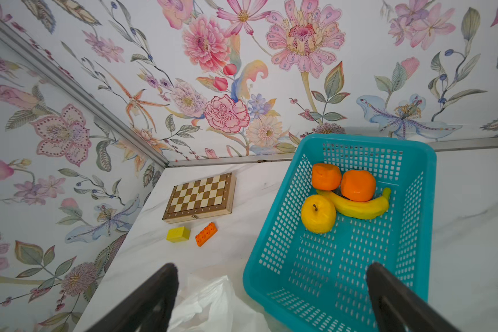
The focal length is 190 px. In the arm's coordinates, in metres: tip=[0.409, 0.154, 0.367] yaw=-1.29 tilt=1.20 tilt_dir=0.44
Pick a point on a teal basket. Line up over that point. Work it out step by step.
Teal basket: at (363, 139)
Going straight down, the gripper lands at: (340, 320)
Offset right in the picture ≈ 0.124 m
Offset up in the picture ≈ 0.283 m
Picture right, in the arm's axes = (cos(yaw), sin(yaw)) = (cos(-1.29), sin(-1.29)) = (0.277, -0.961)
Picture up, in the arm's axes = (-sin(yaw), cos(yaw)) = (0.961, 0.277)
Move = offset right × picture right + offset up × picture up = 0.124 × (0.277, -0.961) + 0.283 × (0.961, 0.277) = (0.306, -0.041) m
Target = tip + move = (0.409, 0.154) + (0.306, -0.041) = (0.715, 0.113) m
Distance to move = √(0.306² + (-0.041)²) = 0.309 m
Already lined up (within 0.02 m)? 0.309 ≥ 0.02, so no
